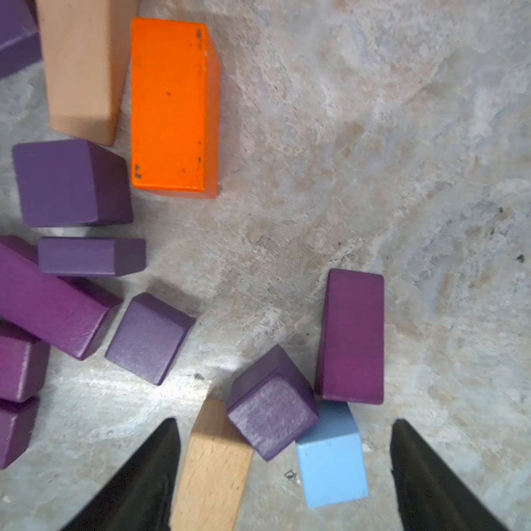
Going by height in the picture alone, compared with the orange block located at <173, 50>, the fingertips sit lower.
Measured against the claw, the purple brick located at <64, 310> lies left.
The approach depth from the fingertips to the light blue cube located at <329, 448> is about 2.7 centimetres.
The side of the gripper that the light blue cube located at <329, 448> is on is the right.
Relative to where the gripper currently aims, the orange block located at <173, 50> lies 4.5 centimetres to the left and 10.5 centimetres up.
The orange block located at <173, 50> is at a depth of 11.2 centimetres.
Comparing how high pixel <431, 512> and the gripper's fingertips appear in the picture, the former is lower.
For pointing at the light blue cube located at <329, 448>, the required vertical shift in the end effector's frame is down.
